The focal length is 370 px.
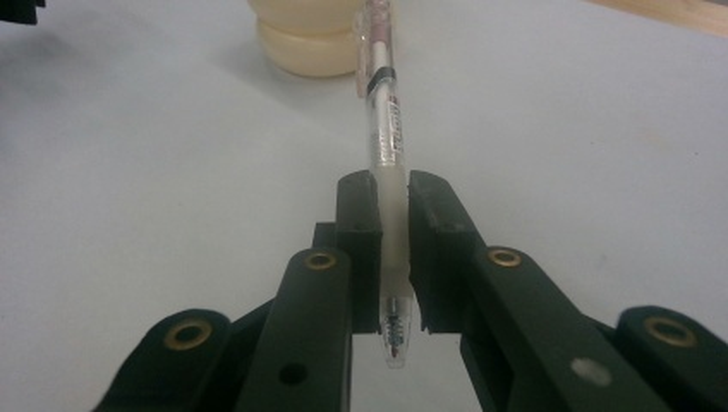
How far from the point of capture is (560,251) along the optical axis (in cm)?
18.0

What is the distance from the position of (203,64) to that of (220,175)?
12.1 cm

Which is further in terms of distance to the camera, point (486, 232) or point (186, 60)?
point (186, 60)

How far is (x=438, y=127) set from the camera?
0.767 feet

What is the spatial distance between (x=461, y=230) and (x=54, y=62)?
0.369 meters

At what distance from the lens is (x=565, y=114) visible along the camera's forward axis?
9.31 inches

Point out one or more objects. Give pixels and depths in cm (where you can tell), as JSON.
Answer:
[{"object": "clear pen", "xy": [383, 129]}, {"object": "cup", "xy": [309, 40], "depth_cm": 24.2}]

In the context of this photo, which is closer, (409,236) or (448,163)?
(409,236)

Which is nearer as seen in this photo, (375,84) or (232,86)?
(375,84)

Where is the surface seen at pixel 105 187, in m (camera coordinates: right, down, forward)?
(-0.151, -0.010, 0.217)

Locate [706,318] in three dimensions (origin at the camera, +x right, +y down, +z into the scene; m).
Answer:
(0.147, 0.048, 0.159)

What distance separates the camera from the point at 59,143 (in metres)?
0.242

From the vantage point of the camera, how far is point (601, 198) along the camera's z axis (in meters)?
0.197

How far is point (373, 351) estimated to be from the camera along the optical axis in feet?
0.516

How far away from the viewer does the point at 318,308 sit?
0.062 m

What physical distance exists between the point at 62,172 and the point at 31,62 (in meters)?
0.148

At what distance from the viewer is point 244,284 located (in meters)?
0.177

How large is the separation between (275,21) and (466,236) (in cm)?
21.8
